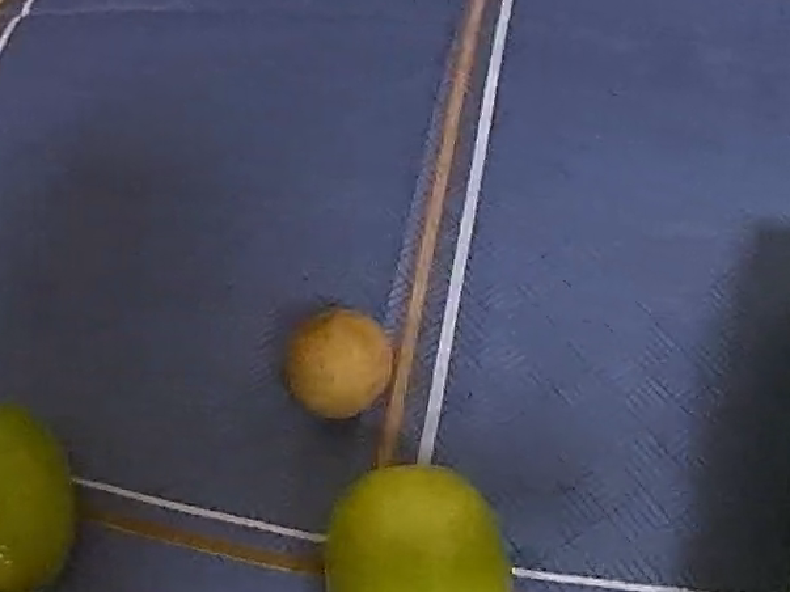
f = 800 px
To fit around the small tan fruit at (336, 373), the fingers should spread 2.6 centimeters.
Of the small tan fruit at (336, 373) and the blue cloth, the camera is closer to the small tan fruit.
